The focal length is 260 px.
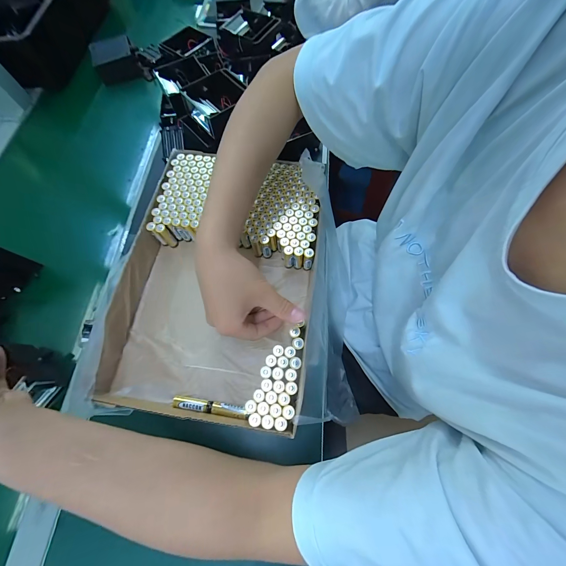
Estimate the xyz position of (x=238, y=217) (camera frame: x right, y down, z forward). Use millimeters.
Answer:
(-65, -98, 382)

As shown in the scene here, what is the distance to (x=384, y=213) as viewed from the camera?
352 mm

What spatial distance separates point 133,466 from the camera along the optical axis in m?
0.23

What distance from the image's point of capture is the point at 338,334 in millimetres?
437

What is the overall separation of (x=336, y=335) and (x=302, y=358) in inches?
5.91

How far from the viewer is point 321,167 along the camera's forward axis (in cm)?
39.9

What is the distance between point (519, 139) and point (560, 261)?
0.09 meters

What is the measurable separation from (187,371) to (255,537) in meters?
0.19

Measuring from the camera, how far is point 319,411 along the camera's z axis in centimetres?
32.2

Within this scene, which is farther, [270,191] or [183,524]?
[270,191]

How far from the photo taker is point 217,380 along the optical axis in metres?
0.34

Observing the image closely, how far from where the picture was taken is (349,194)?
3.636 ft

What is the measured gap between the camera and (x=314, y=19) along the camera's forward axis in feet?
1.60

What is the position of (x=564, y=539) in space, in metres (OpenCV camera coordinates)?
(0.135, 0.123, 0.123)

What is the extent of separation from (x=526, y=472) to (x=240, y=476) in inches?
8.96

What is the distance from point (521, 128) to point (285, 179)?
10.99 inches

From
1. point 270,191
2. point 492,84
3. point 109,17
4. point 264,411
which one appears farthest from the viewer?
point 109,17

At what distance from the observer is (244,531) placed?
0.22 meters

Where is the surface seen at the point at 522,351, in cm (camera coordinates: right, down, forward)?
(16.5, 4.7, 17.7)

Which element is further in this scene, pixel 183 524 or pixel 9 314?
pixel 9 314

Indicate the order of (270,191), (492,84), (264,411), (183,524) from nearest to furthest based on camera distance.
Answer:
1. (492,84)
2. (183,524)
3. (264,411)
4. (270,191)

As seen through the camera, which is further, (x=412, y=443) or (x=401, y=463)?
(x=412, y=443)

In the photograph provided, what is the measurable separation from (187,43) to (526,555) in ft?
2.91
